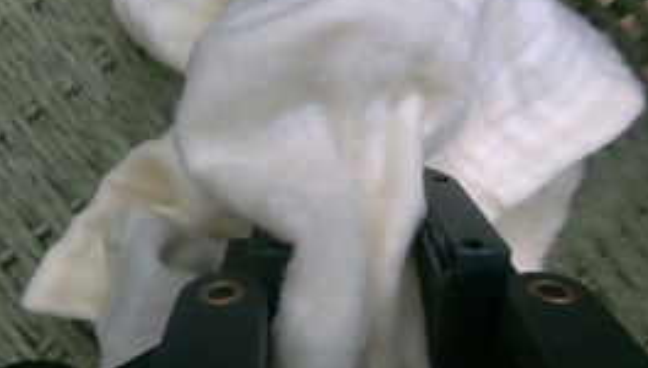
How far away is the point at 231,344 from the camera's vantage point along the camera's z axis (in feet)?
0.21

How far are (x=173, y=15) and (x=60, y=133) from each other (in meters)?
0.04

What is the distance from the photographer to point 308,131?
0.09 meters

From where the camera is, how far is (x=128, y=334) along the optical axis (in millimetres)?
90

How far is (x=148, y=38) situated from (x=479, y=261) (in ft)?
0.29

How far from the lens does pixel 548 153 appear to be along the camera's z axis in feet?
0.39

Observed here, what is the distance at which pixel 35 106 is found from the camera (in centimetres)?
13.1

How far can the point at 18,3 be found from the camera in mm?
135

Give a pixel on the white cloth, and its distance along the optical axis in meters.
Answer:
(349, 109), 0.096 meters

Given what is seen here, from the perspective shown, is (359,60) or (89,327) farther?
(89,327)

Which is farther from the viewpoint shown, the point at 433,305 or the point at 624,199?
the point at 624,199

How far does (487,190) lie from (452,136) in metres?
0.01

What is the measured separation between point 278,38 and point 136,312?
53 millimetres

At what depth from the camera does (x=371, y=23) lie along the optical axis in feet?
0.31

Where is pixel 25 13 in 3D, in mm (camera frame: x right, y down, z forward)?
(-75, -43, 135)

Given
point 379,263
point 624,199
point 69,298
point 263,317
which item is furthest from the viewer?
point 624,199

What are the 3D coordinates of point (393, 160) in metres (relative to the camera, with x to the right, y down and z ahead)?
(0.013, -0.004, 0.096)

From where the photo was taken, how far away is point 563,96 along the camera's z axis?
0.12 meters
